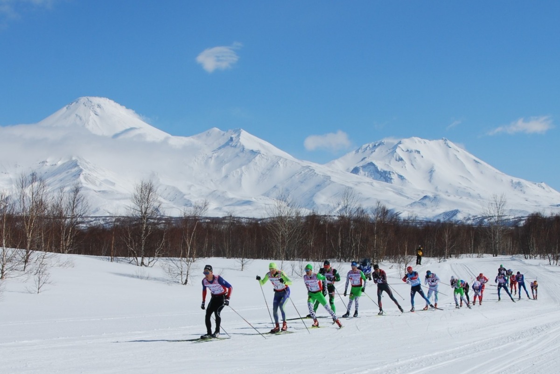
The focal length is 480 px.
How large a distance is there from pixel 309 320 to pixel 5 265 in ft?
82.4

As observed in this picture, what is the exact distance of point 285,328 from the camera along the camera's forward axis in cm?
1484

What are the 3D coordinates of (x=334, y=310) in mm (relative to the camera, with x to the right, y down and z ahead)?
(1954, 4415, 17062)

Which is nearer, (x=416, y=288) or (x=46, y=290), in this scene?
(x=416, y=288)

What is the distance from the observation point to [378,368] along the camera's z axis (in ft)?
31.6

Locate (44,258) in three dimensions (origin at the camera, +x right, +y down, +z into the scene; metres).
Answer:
(-17.06, 5.19, 34.69)

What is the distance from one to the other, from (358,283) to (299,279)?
27.7 metres

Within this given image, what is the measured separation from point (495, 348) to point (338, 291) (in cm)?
2434

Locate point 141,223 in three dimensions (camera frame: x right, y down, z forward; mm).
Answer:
(-14535, 3835, 50125)

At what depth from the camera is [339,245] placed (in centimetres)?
7981

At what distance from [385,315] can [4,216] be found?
89.3ft

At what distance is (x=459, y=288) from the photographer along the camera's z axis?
2464 centimetres

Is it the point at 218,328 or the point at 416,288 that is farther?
the point at 416,288

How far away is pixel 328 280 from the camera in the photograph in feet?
60.8

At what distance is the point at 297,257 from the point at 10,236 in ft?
154

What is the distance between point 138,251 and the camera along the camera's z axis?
5319cm

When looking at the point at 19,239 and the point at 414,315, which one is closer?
the point at 414,315

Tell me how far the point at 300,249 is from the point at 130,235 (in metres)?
31.8

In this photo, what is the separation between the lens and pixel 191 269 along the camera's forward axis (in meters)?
44.9

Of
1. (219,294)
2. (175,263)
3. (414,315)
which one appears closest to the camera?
(219,294)

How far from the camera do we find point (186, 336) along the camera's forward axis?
1447cm

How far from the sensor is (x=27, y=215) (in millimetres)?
39250

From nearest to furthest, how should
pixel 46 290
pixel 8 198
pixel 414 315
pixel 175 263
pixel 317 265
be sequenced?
pixel 414 315, pixel 46 290, pixel 8 198, pixel 175 263, pixel 317 265
